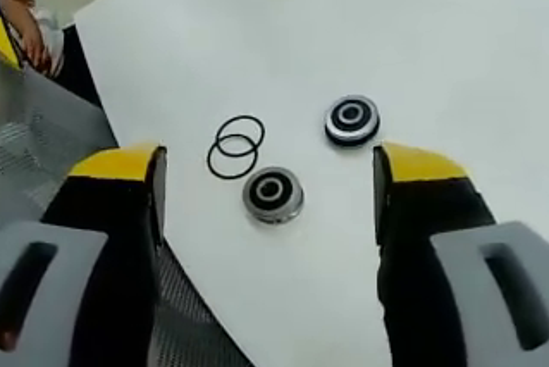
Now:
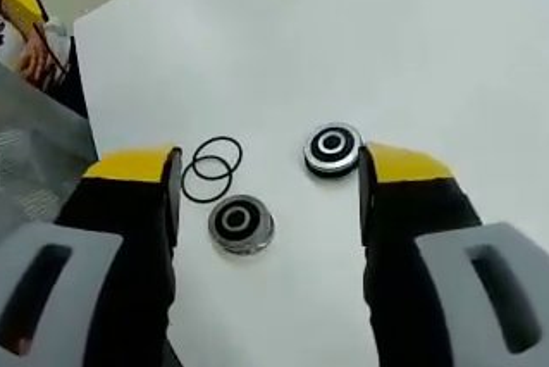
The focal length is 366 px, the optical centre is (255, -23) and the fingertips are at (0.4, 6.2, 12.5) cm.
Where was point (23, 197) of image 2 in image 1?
[31, 189]
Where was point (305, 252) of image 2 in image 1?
[332, 219]
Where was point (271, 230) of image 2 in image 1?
[301, 199]
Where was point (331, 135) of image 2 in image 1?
[349, 107]
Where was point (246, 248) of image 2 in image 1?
[279, 218]
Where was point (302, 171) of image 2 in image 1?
[324, 142]
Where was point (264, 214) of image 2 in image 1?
[295, 184]
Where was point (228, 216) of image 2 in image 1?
[261, 187]
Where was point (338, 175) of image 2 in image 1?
[358, 143]
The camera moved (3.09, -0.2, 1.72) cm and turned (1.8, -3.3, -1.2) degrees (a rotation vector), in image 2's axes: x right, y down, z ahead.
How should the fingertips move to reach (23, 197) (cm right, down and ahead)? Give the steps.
Match in image 1: (31, 189)
Lens distortion: too large to triangulate
Depth ≈ 21.3 cm
Right of the camera ≈ -19.0 cm
Down from the camera ≈ 17.9 cm
Offset = (right, down, depth) - fingertips = (-19.0, 17.9, 21.3) - (0.4, 6.2, 12.5) = (-19.4, 11.7, 8.8) cm
Between the fingers? no
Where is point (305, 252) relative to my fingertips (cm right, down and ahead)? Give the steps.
Match in image 1: (332, 219)
Lens distortion: too large to triangulate
Depth ≈ 18.1 cm
Right of the camera ≈ 3.1 cm
Down from the camera ≈ 17.3 cm
Offset = (right, down, depth) - fingertips = (3.1, 17.3, 18.1) - (0.4, 6.2, 12.5) = (2.7, 11.1, 5.6) cm
Between the fingers? no
